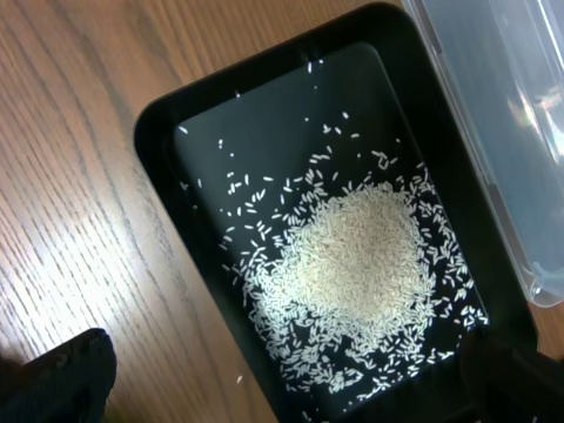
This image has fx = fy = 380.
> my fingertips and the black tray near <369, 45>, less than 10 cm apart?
no
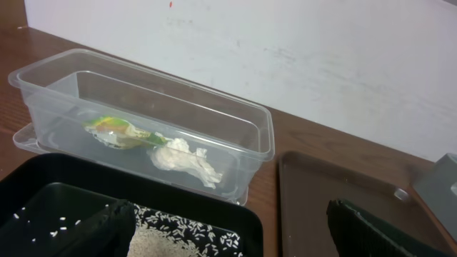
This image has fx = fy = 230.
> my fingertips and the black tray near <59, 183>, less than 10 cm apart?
no
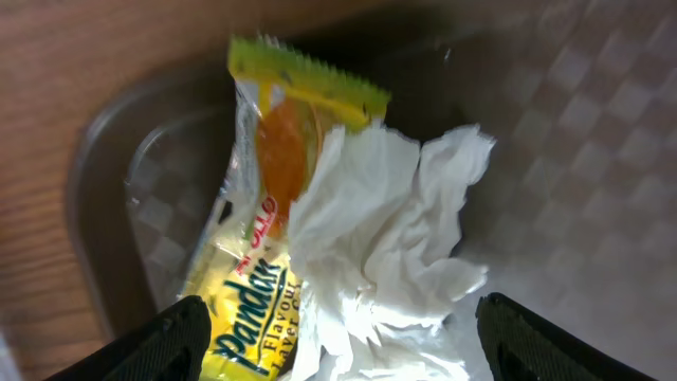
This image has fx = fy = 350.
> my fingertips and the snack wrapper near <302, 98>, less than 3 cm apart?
no
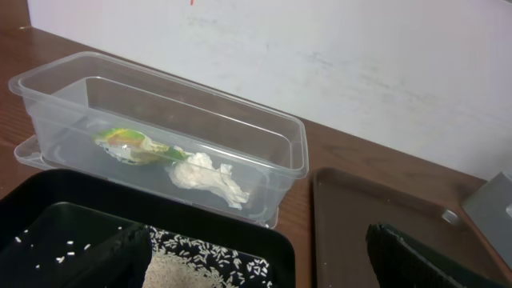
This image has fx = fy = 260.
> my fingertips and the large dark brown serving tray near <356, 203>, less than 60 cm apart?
yes
